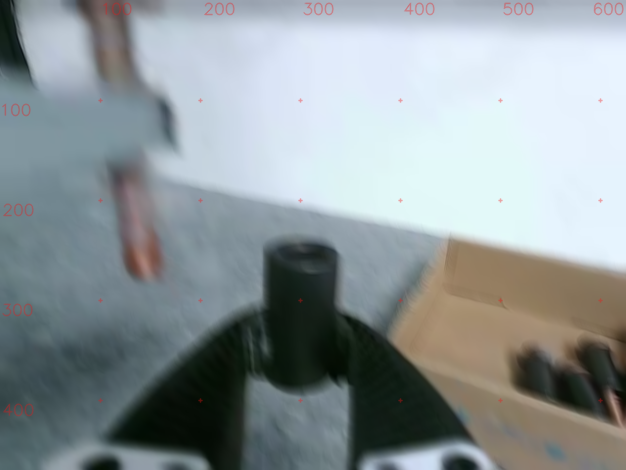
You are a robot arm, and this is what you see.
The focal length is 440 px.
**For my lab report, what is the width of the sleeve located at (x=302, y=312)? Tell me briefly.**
Close to 1.8 centimetres.

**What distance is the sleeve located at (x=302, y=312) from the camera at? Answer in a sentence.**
The camera is 10.4 centimetres from the sleeve located at (x=302, y=312).

